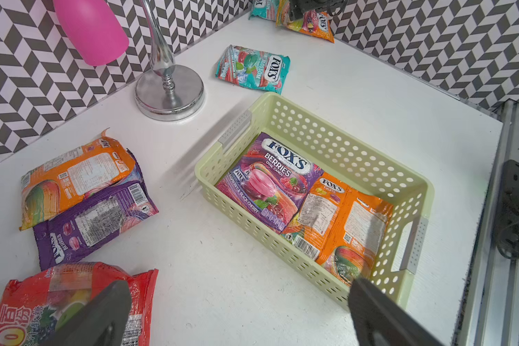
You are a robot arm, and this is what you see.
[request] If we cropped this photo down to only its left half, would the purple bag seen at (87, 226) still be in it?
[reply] Yes
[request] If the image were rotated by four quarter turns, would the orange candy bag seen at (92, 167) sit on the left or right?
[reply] Left
